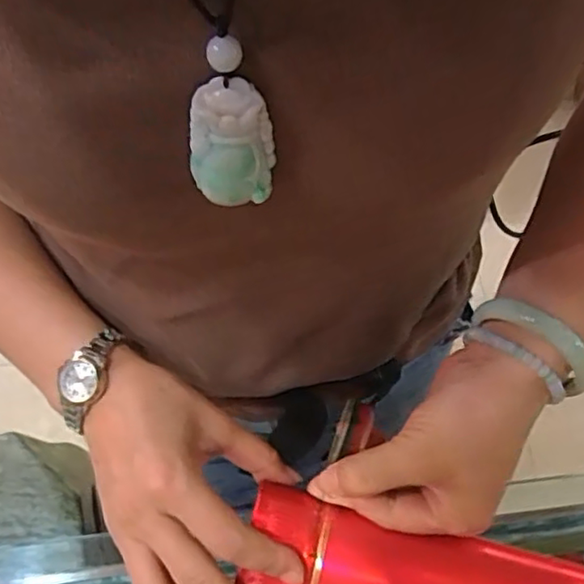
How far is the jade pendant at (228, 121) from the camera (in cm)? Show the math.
Edge pixels: (228, 34), (235, 206)
Real span ≈ 5.9 cm
Span in pixels = sqrt((235 - 228)^2 + (206 - 34)^2) = 172 px
Focal length ≈ 620 px
Distance from the camera = focal length * real span / span in pixels = 620 * 5.9 / 172 = 21.3 cm
